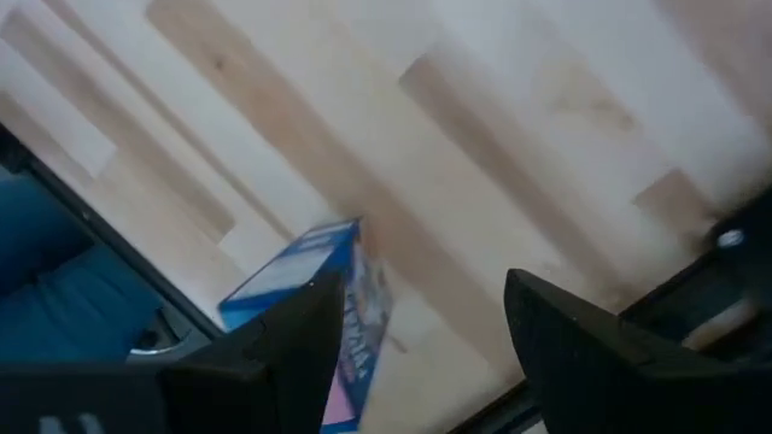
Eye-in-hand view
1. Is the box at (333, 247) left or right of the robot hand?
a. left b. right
a. left
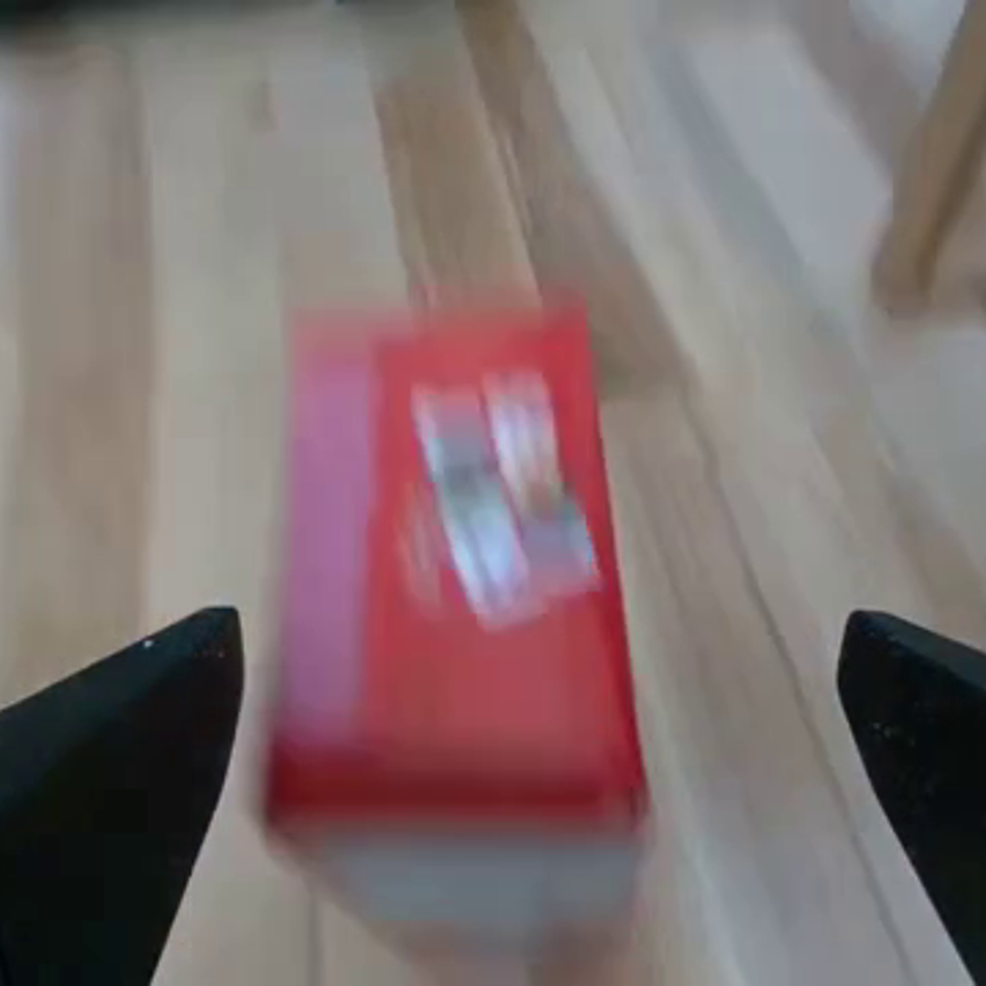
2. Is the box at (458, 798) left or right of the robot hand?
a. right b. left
b. left
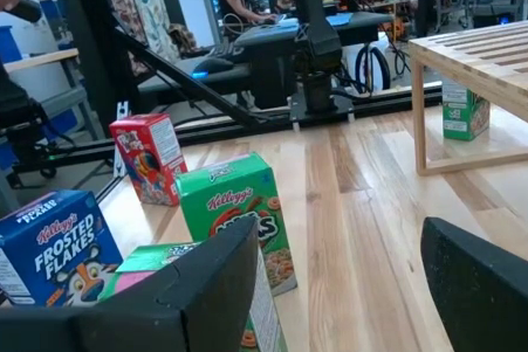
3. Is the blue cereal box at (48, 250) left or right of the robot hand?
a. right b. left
b. left
